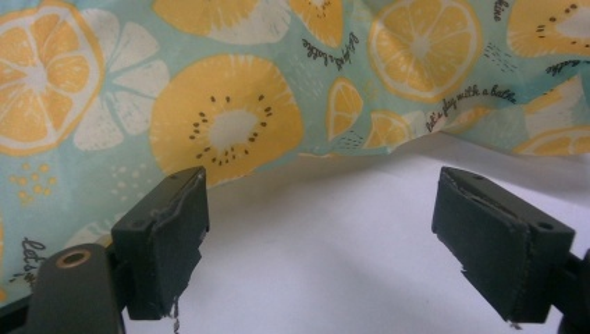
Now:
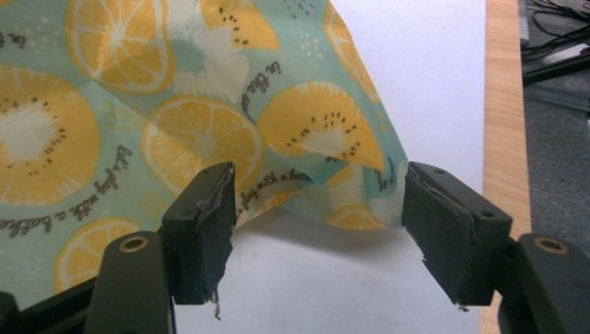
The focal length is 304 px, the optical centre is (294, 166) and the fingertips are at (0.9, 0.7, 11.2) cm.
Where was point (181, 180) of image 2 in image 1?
[397, 72]
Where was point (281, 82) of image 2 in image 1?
out of view
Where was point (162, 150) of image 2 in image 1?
[385, 43]
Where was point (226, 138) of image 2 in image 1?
[441, 43]
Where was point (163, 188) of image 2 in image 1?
[377, 79]
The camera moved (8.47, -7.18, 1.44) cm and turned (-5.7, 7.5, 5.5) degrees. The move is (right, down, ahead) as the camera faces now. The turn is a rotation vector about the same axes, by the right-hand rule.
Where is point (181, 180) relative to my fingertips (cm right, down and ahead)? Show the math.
In image 1: (397, 72)
Lens distortion: small
Without the rotation = (397, 72) rotated by (5.7, -7.5, -5.5) degrees = (346, 34)
Parallax in x = 346 - 181 = 165 px
Pixels from centre = 346 - 294 = 52 px
Depth = (focal length * move right - pixels from centre * move ahead) / parallax = (304 * 8.47 - 52 * 1.44) / 165 = (2574.88 - 74.88) / 165 = 2500 / 165 = 15.2 cm
Right of the camera = (x - centre x) * depth / focal length = (181 - 294) * 15.2 / 304 = -5.6 cm
Down from the camera = (y - centre y) * depth / focal length = (180 - 166) * 15.2 / 304 = 0.7 cm
From the fingertips = (right, down, depth) - fingertips = (-5.6, 0.7, 15.2) - (0.9, 0.7, 11.2) = (-6.5, 0.0, 4.0) cm
Between the fingers? no
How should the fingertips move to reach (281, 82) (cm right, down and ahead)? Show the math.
In image 1: out of view, so can't triangulate
Depth: about 12.3 cm
Right of the camera = (x - centre x) * depth / focal length = (281 - 294) * 12.3 / 304 = -0.5 cm
Down from the camera = (y - centre y) * depth / focal length = (82 - 166) * 12.3 / 304 = -3.4 cm
From the fingertips = (right, down, depth) - fingertips = (-0.5, -3.4, 12.3) - (0.9, 0.7, 11.2) = (-1.4, -4.1, 1.1) cm
Between the fingers? no
